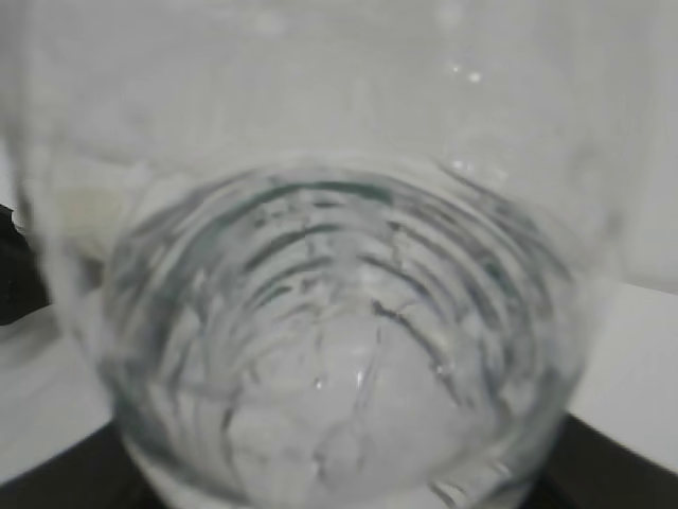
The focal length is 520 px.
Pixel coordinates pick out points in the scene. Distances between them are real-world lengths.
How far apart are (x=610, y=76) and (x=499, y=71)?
83 mm

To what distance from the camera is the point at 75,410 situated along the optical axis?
0.346m

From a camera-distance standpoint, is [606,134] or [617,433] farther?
[606,134]

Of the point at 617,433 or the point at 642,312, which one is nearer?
the point at 617,433

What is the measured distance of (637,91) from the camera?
400 millimetres

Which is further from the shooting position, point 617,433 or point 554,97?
point 554,97

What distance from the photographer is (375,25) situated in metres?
0.453

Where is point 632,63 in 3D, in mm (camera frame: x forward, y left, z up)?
(392, -218, 129)

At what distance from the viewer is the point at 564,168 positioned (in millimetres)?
455

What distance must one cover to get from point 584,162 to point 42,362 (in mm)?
457

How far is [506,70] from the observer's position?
1.408ft

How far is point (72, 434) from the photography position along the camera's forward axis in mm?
330

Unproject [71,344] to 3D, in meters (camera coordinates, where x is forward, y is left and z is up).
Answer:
(0.401, 0.207, -0.083)

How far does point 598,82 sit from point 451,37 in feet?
0.393

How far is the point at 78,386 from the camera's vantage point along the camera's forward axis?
364mm

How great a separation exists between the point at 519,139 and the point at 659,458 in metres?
0.264

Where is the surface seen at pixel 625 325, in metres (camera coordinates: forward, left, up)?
(0.422, -0.229, -0.072)

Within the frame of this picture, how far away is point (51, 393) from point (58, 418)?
0.99 inches

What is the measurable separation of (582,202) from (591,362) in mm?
146

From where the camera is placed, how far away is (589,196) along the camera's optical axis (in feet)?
1.507

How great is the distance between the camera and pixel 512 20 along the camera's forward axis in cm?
40.9
